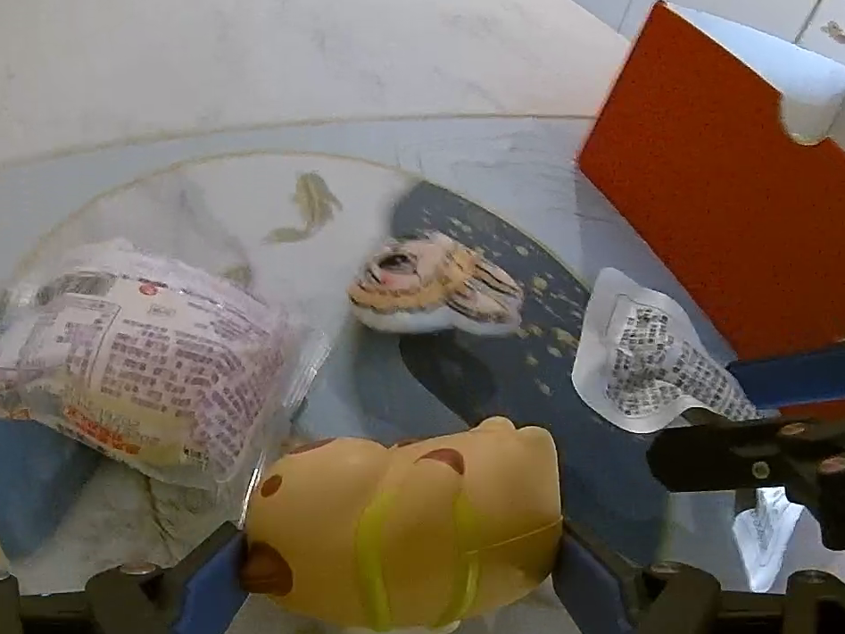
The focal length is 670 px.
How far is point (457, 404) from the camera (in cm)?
22.6
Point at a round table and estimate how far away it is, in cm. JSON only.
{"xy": [140, 47], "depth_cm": 32.2}
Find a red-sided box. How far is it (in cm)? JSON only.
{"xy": [756, 207], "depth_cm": 26.3}
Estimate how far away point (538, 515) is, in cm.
13.3
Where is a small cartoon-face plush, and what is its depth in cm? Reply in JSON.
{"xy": [432, 293], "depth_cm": 21.6}
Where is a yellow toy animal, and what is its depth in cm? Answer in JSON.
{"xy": [410, 524], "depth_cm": 13.0}
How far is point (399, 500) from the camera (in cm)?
13.1
